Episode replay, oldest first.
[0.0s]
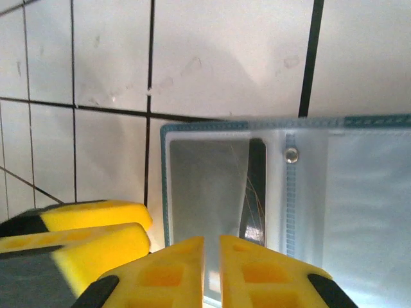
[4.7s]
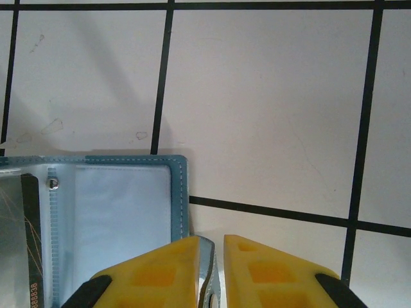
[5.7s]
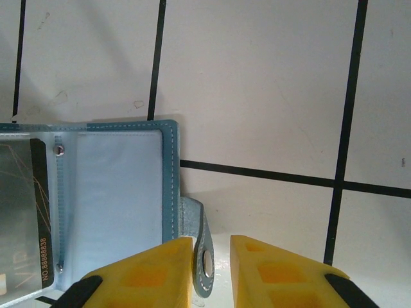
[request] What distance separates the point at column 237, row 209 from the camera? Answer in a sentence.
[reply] It's 13.0 cm away.
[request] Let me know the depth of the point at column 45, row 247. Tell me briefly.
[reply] Roughly 14.5 cm.
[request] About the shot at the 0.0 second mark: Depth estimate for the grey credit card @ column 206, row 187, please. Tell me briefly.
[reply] 14.3 cm from the camera.
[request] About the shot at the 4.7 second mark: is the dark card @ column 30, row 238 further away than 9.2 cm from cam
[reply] Yes.
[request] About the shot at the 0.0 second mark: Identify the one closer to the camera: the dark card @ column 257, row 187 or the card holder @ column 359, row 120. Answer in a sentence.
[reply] The card holder is nearer the lens.
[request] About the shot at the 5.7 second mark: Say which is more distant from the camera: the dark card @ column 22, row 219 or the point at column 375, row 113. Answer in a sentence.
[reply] It would be the dark card @ column 22, row 219.
